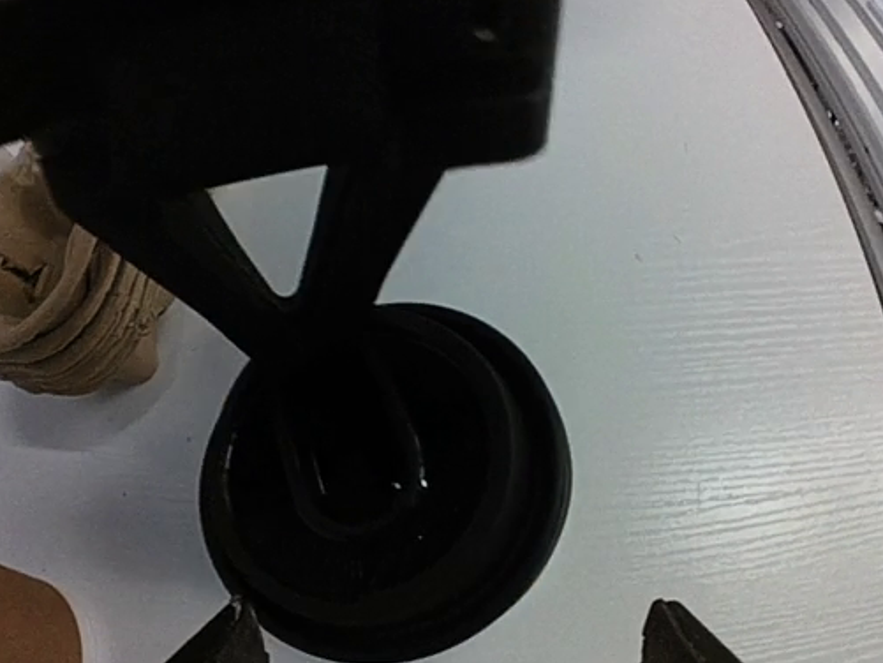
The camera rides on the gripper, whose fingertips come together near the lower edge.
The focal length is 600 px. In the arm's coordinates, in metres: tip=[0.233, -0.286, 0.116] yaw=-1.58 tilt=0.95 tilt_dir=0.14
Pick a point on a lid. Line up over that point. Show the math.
Lid: pixel (476, 499)
Where the gripper would land: (470, 637)
Offset right in the image ≈ 0.002 m
Offset up in the image ≈ 0.027 m
Image right, in the arm's axes = (cos(yaw), sin(yaw)) = (cos(-1.58), sin(-1.58)) = (-0.009, -1.000)
Image up, in the arm's axes = (-sin(yaw), cos(yaw)) = (1.000, -0.009)
Move = offset right * image right + offset up * image up = 0.002 * (-0.009, -1.000) + 0.027 * (1.000, -0.009) = (0.027, -0.002) m
Target = tip + move = (0.233, -0.286) + (0.027, -0.002) = (0.260, -0.288) m
Distance to move = sqrt(0.027^2 + (-0.002)^2) = 0.027 m
Lined up already (within 0.02 m)? 0.027 >= 0.02, so no
